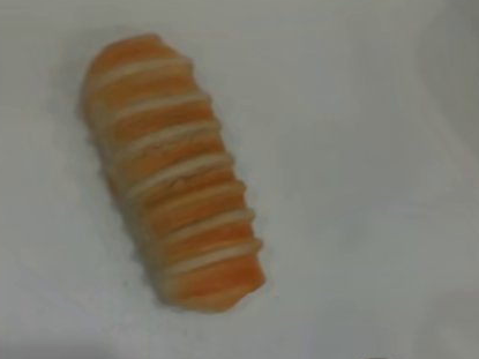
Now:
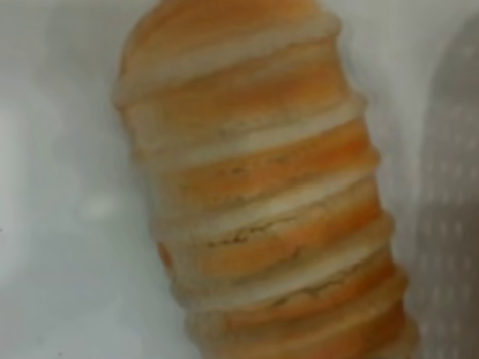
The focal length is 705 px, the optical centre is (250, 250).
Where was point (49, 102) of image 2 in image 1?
[65, 129]
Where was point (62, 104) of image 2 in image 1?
[71, 130]
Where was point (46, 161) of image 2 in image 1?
[64, 155]
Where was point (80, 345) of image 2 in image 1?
[84, 246]
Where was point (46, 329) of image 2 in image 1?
[66, 238]
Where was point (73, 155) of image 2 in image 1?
[77, 153]
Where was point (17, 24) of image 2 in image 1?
[50, 95]
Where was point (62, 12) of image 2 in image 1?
[70, 89]
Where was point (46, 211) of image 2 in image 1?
[65, 180]
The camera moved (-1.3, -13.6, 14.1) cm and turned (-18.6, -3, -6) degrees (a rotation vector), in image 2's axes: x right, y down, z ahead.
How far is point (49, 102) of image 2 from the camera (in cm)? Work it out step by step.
In image 1: (65, 129)
Lens distortion: small
Without the rotation = (65, 129) rotated by (18.6, 3, 6) degrees = (112, -146)
Parallax in y = -146 - 102 = -248 px
Pixels from centre = -146 - 250 = -396 px
Depth = (focal length * move down - pixels from centre * move ahead) / parallax = (705 * (-13.6) - (-396) * 14.1) / (-248) = (-9588 - (-5583.6)) / (-248) = -4004.4 / (-248) = 16.1 cm
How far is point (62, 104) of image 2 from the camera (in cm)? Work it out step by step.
In image 1: (71, 130)
Lens distortion: small
Without the rotation = (71, 130) rotated by (18.6, 3, 6) degrees = (119, -145)
Parallax in y = -145 - 104 = -249 px
Pixels from centre = -145 - 250 = -395 px
Depth = (focal length * move down - pixels from centre * move ahead) / parallax = (705 * (-13.6) - (-395) * 14.1) / (-249) = (-9588 - (-5569.5)) / (-249) = -4018.5 / (-249) = 16.1 cm
